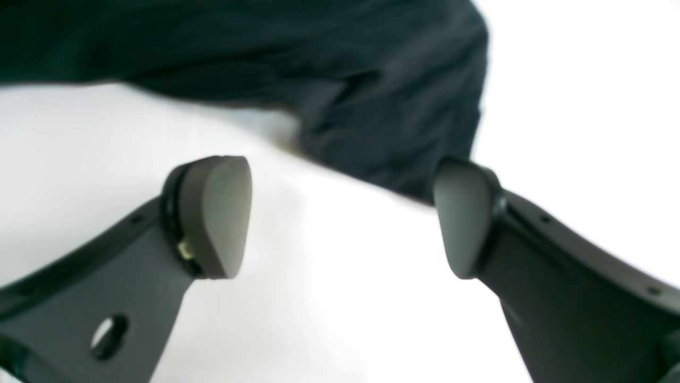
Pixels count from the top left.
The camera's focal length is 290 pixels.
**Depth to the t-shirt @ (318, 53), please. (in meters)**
0.199 m.

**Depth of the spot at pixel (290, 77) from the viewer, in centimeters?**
It's about 19.9 cm away.

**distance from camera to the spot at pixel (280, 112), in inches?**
Looks like 8.1 in.

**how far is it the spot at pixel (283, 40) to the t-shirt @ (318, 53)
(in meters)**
It comes to 0.024 m.

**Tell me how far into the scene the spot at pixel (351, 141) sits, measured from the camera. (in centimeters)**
Roughly 20.3 cm from the viewpoint.

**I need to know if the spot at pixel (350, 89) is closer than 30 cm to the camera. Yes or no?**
yes

